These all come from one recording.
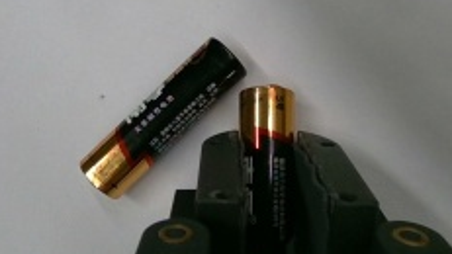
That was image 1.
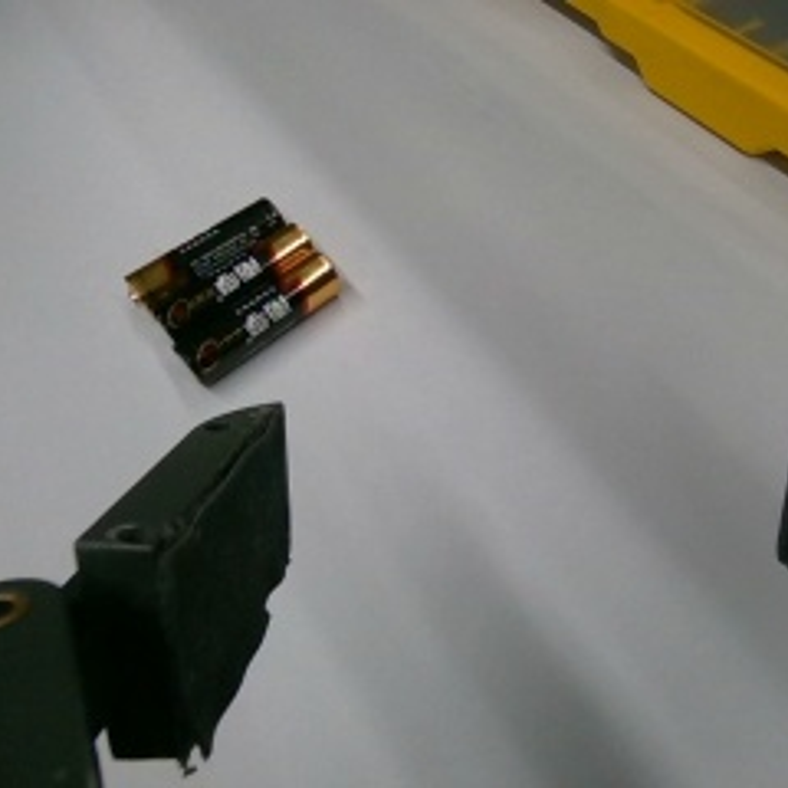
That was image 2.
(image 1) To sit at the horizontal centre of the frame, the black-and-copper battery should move right.
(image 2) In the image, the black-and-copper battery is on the left.
